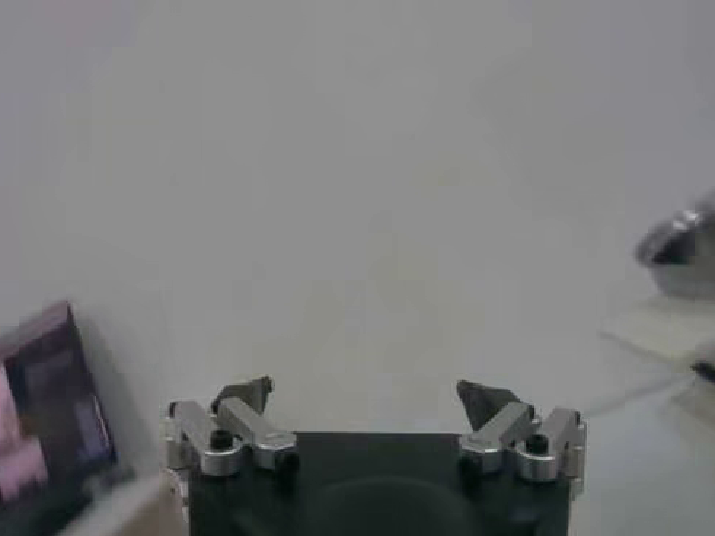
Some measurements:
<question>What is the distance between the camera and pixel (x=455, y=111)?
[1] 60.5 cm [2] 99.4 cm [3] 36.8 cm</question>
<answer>[1]</answer>
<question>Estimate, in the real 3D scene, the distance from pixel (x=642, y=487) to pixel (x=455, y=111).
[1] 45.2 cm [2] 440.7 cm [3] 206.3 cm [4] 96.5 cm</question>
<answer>[1]</answer>
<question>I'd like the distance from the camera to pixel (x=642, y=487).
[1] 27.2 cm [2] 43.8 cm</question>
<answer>[2]</answer>
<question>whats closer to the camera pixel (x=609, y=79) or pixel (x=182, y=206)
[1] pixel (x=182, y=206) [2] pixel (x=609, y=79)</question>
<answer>[2]</answer>
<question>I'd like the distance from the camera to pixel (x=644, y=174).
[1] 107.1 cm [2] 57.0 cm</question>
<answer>[2]</answer>
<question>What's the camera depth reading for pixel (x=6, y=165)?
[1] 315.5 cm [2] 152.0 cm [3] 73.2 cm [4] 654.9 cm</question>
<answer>[3]</answer>
